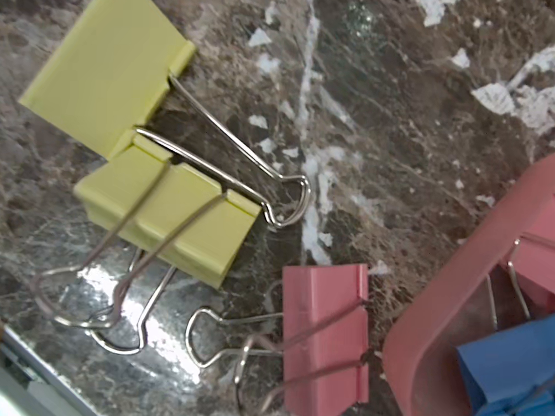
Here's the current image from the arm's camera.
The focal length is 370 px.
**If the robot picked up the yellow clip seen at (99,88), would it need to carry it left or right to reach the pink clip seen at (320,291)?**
right

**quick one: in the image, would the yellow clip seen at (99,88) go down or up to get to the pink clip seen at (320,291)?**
down

